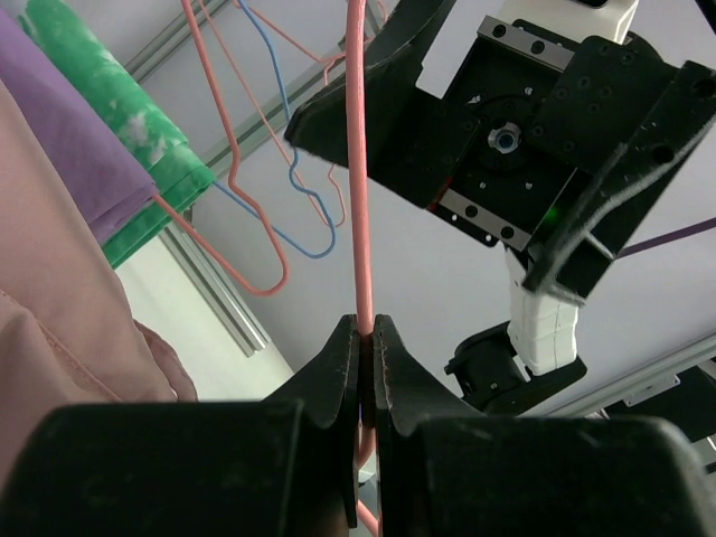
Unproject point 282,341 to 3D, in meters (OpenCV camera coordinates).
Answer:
(-0.173, 0.154, 0.931)

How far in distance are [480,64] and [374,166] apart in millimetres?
71

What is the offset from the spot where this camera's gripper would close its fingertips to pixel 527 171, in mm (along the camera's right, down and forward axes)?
(75, -65, 54)

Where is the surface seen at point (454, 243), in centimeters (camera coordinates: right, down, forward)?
(17.4, -4.9, 83.5)

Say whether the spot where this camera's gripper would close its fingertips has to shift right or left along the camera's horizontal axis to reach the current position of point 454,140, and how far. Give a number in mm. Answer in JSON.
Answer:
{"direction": "right", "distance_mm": 41}

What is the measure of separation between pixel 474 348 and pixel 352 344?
45.0 centimetres

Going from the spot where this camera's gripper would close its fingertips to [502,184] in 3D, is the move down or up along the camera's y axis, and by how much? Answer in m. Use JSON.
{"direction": "up", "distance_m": 0.060}

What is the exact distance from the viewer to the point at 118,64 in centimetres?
34.6

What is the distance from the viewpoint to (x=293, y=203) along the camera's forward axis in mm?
862

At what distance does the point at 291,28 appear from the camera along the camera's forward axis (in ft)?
2.612

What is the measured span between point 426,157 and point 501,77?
5.2cm

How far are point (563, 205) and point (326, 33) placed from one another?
0.729m

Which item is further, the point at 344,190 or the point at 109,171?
the point at 344,190

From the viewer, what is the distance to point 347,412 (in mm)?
71

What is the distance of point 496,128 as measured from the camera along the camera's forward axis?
207 mm

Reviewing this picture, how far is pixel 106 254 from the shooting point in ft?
1.245

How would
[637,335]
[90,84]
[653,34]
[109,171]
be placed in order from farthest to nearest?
[637,335] > [653,34] > [90,84] > [109,171]

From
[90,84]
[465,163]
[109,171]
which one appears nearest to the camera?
[465,163]

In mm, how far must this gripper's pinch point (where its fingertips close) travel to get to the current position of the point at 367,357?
44

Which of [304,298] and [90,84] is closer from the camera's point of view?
[90,84]

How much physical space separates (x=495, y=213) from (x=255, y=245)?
74.0 cm

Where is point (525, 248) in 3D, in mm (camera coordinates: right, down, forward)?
(77, -10, 207)

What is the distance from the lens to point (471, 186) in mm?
214

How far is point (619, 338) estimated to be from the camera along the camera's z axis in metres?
0.836

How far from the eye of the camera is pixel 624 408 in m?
0.882

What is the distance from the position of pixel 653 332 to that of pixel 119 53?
113.4 cm

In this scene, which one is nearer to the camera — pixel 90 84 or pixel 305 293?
pixel 90 84
